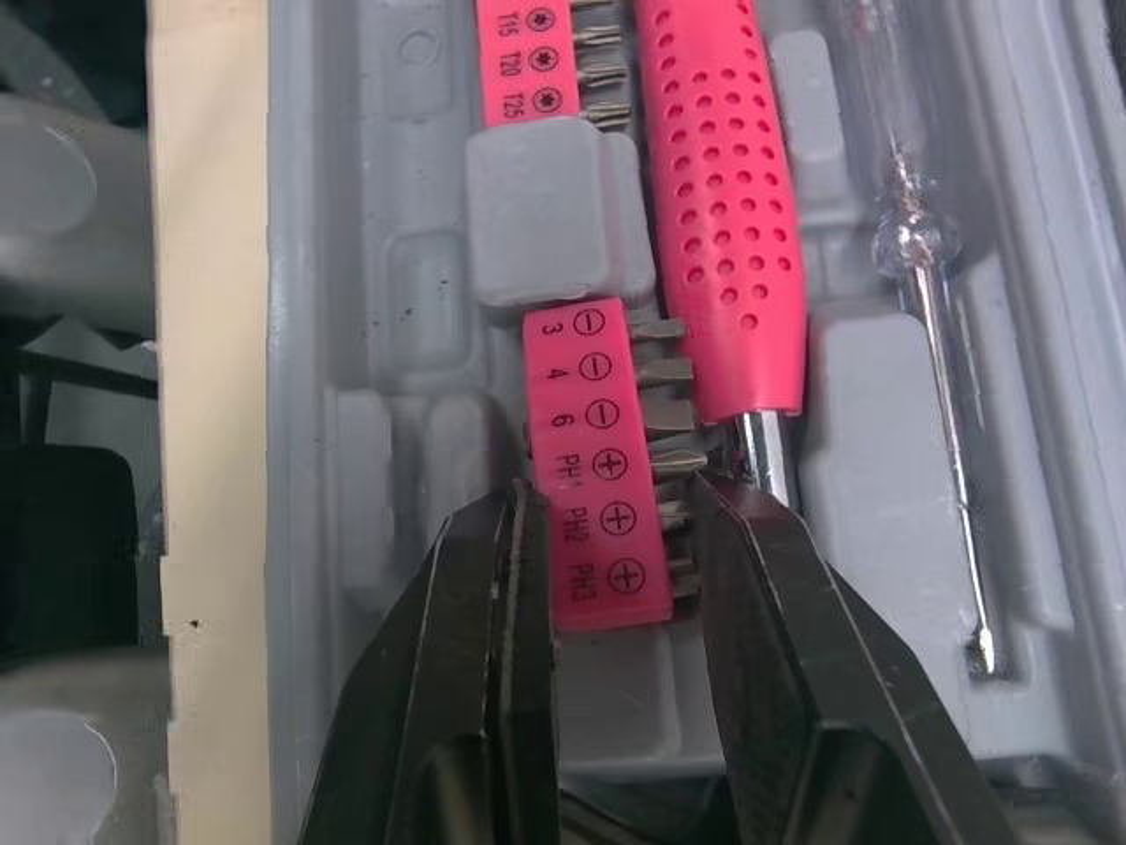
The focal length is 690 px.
Before I do anything, I need to know how wide the pink bit strip is. Use cm. Something like 1.6 cm.
What's the distance to the pink perforated handle from the camera position, in cm? Depth: 10.3 cm.
longest dimension the pink bit strip
Use cm. Best guess, 4.7 cm.
